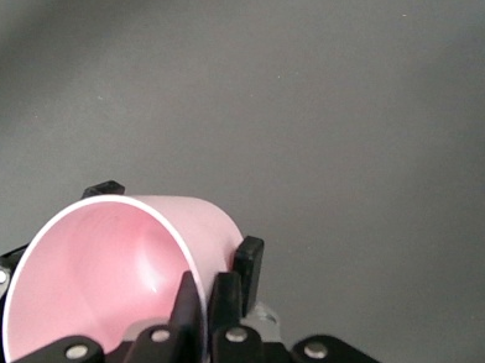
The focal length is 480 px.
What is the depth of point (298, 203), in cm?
64.2
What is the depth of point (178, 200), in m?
0.198
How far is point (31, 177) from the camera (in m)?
0.699
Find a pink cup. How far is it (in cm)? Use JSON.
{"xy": [100, 272], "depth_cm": 21.1}
